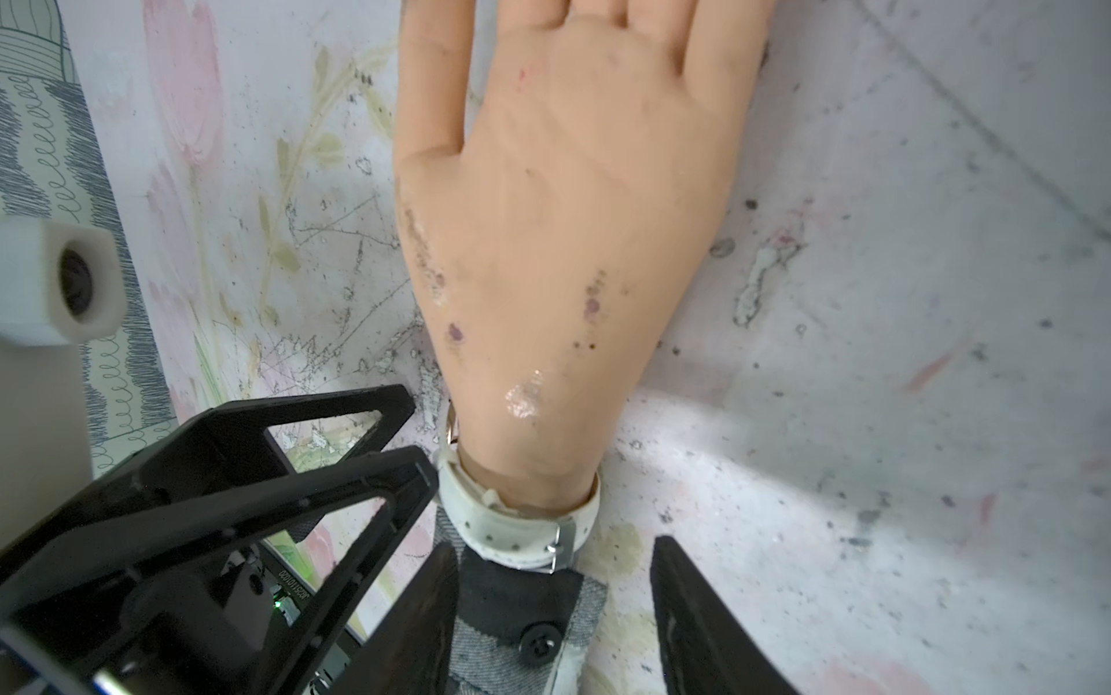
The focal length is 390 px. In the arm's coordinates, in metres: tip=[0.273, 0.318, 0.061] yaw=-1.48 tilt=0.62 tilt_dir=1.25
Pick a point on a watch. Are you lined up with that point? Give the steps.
Watch: at (517, 529)
Going straight down, the gripper lands at: (596, 509)
Error right in the image ≈ -0.015 m
Error up in the image ≈ -0.002 m
Image right, in the arm's axes = (cos(yaw), sin(yaw)) = (cos(-1.48), sin(-1.48)) = (0.091, -0.996)
Image up, in the arm's axes = (-sin(yaw), cos(yaw)) = (0.996, 0.091)
Move = error right × image right + error up × image up = -0.015 × (0.091, -0.996) + (-0.002) × (0.996, 0.091) = (-0.003, 0.015) m
Goal = tip + move = (0.273, 0.318) + (-0.003, 0.015) = (0.270, 0.333) m
Distance to move = √((-0.003)² + 0.015²) = 0.015 m
Lined up (within 0.02 m)? 0.015 < 0.02, so yes
